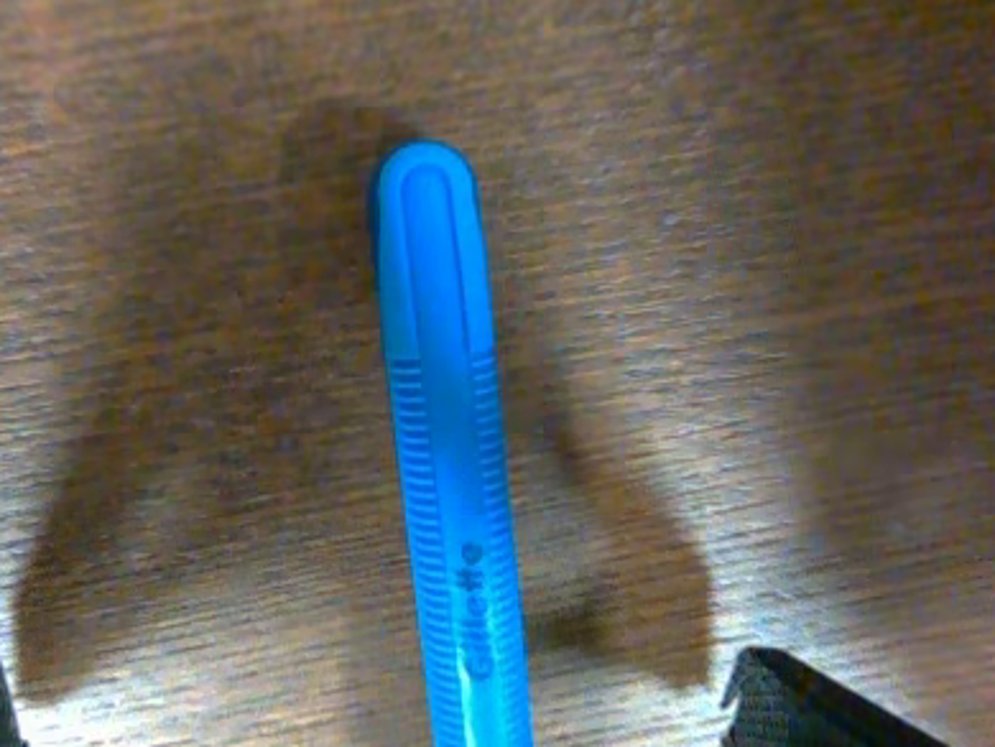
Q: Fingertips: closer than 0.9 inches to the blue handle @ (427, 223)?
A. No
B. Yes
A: A. No
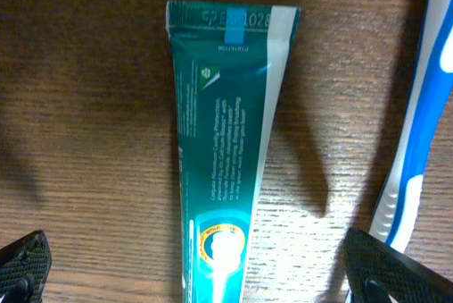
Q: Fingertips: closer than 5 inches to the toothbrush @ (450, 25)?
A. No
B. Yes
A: B. Yes
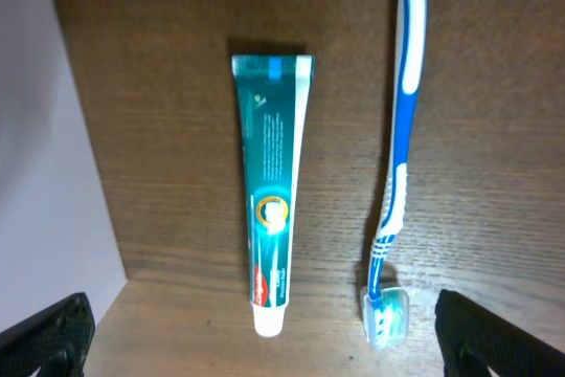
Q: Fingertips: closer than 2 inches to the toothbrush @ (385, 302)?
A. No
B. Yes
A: A. No
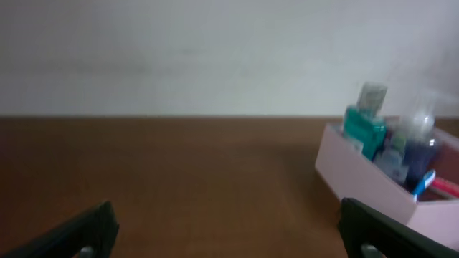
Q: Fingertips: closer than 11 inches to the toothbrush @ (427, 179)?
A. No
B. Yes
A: A. No
